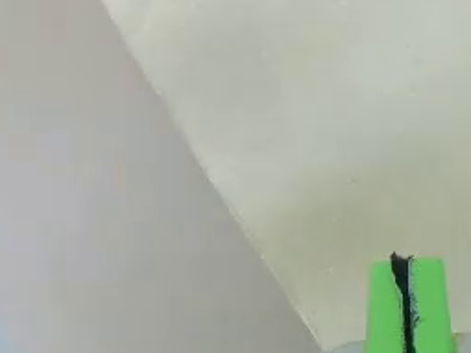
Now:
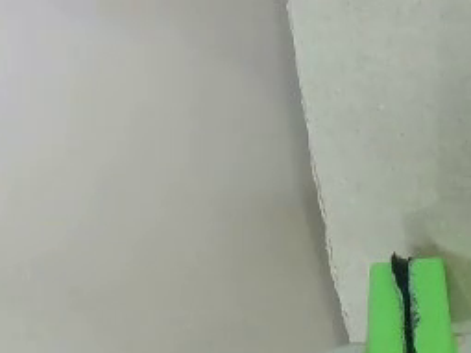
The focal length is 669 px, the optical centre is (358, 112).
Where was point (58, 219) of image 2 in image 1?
[213, 207]
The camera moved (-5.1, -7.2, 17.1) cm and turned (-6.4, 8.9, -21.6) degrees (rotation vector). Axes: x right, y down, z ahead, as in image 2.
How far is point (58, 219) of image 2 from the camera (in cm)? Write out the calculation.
In image 1: (213, 207)
Lens distortion: too large to triangulate
Estimated depth ≈ 22.5 cm
